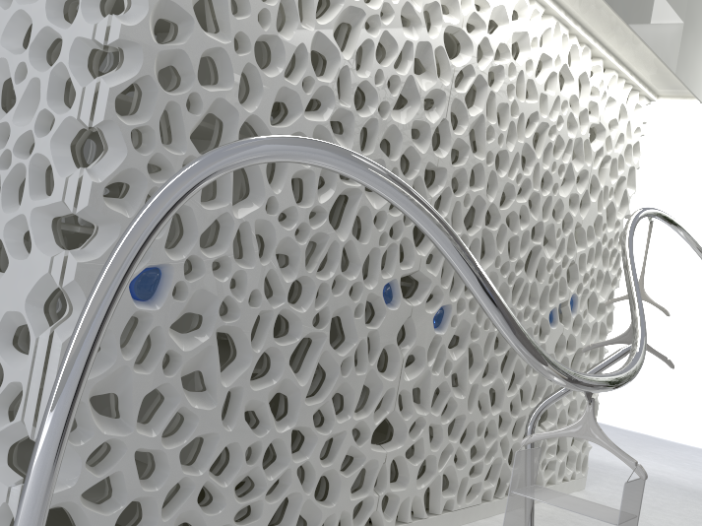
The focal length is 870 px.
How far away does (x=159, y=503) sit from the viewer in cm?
320

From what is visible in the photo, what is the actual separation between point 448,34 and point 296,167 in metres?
1.44

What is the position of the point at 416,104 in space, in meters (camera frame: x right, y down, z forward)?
(0.32, -0.76, 4.20)

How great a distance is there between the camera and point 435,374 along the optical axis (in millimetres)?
4698

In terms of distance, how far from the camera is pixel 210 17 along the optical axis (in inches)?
125

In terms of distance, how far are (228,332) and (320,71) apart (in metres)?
1.17

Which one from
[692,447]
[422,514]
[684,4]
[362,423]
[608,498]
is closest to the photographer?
[362,423]

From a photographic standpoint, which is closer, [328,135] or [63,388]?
[63,388]

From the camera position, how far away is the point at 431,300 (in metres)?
4.63

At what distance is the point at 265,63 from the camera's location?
3429 mm

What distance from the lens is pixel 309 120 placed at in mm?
3564

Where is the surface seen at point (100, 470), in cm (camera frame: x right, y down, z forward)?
(-85, 70, 299)

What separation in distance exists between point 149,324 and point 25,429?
20.3 inches

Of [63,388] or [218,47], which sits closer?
[63,388]

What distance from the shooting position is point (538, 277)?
5.68m

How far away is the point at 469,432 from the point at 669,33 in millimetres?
2977

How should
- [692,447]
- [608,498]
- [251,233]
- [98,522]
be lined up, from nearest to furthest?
[98,522], [251,233], [608,498], [692,447]

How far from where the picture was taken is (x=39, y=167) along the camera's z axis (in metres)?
2.99

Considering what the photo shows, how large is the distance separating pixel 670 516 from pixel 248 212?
15.0 feet

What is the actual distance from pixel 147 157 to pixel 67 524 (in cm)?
178

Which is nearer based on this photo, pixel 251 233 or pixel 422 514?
pixel 251 233

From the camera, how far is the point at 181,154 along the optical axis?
10.0ft

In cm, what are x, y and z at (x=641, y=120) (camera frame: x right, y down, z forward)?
(227, -111, 673)
